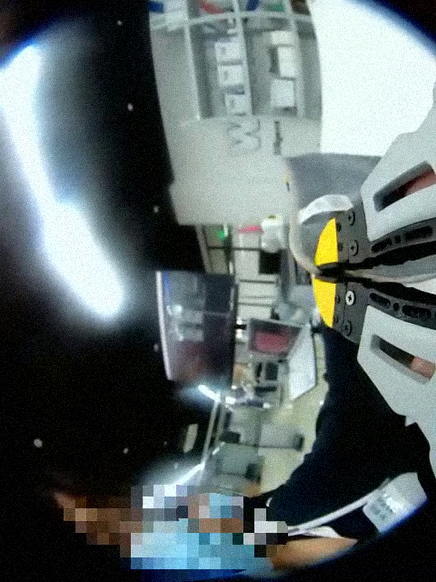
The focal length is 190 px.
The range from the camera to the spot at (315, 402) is 2.36 metres.
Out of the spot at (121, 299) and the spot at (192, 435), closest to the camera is the spot at (121, 299).
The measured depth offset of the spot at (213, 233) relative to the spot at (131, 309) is 1.60 metres.
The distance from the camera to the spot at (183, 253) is 3.80 metres.
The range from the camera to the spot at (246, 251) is 4.20 metres.
